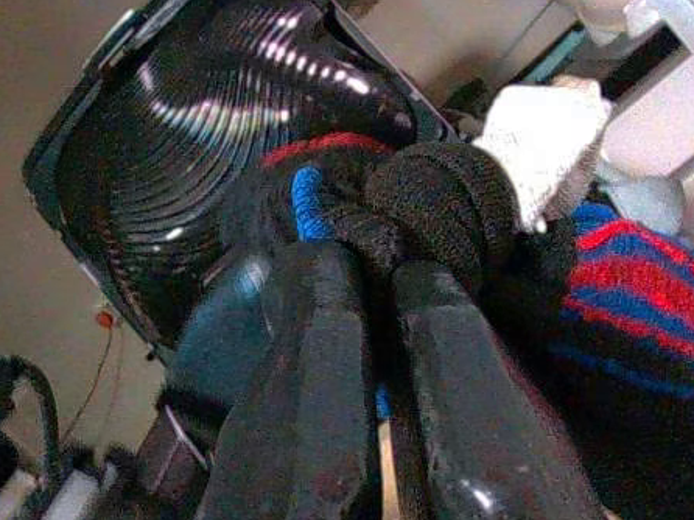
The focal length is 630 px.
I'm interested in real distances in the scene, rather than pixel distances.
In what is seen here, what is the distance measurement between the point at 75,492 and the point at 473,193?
0.128 metres

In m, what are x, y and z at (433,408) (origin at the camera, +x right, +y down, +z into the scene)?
(0.008, 0.015, 0.063)

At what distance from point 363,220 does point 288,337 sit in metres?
0.030

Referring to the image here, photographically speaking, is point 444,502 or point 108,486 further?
point 108,486

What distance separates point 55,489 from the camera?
0.160 metres

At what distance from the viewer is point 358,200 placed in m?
0.100

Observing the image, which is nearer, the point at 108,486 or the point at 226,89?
the point at 108,486

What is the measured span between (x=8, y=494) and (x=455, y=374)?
0.518 feet

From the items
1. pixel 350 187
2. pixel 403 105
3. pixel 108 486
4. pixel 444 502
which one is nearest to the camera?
pixel 444 502

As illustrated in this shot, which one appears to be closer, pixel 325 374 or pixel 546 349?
pixel 325 374

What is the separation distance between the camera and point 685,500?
10.6cm

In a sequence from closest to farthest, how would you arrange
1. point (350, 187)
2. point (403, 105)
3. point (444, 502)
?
point (444, 502), point (350, 187), point (403, 105)

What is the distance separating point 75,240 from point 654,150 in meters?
0.720

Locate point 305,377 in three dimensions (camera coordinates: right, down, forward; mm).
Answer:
(-4, 12, 63)

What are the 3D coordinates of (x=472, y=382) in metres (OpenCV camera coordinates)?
(0.013, 0.012, 0.065)

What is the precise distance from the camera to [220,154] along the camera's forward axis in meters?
0.734

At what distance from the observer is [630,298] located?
0.368 ft

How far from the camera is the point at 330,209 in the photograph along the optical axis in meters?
0.096

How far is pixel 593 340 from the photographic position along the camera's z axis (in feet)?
0.359

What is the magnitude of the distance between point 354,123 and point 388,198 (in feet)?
2.042

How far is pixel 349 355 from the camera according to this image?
66 mm

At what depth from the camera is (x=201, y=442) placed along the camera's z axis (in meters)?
0.186
